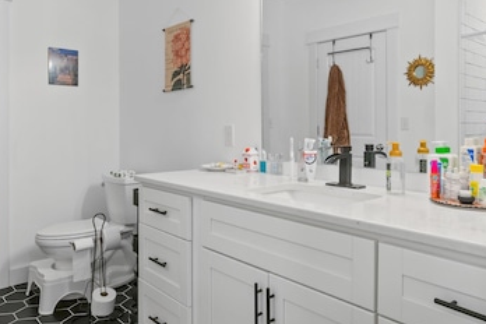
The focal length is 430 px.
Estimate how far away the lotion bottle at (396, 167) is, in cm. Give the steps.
Opposite edges: (395, 141), (395, 193)
True size ≈ 20.4 cm
Size in pixels = 193 - 141 = 52 px
Distance = focal length * true size / size in pixels = 430 * 20.4 / 52 = 168.7 cm
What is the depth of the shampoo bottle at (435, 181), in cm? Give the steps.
Opposite edges: (435, 157), (435, 199)
True size ≈ 14.6 cm
Size in pixels = 199 - 157 = 42 px
Distance = focal length * true size / size in pixels = 430 * 14.6 / 42 = 149.5 cm
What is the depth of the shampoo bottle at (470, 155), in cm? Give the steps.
Opposite edges: (469, 136), (467, 170)
True size ≈ 11.6 cm
Size in pixels = sqrt((469 - 467)^2 + (170 - 136)^2) = 34 px
Distance = focal length * true size / size in pixels = 430 * 11.6 / 34 = 146.7 cm
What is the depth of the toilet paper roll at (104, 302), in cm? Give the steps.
Opposite edges: (103, 286), (103, 317)
True size ≈ 17.9 cm
Size in pixels = 317 - 286 = 31 px
Distance = focal length * true size / size in pixels = 430 * 17.9 / 31 = 248.3 cm
